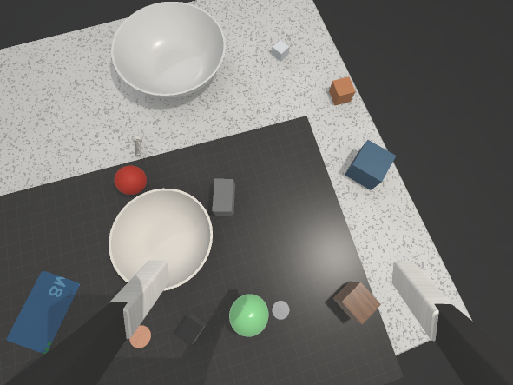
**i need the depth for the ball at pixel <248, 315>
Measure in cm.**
34.5 centimetres

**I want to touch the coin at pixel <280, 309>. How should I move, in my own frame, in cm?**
0.1 centimetres to the right, 17.4 centimetres down, 22.4 centimetres forward

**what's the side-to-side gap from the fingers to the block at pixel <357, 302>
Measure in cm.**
9.0 centimetres to the right

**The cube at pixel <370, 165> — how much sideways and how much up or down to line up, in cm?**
12.1 centimetres to the right, 0.5 centimetres up

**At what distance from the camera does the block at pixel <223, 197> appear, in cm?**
40.0 centimetres

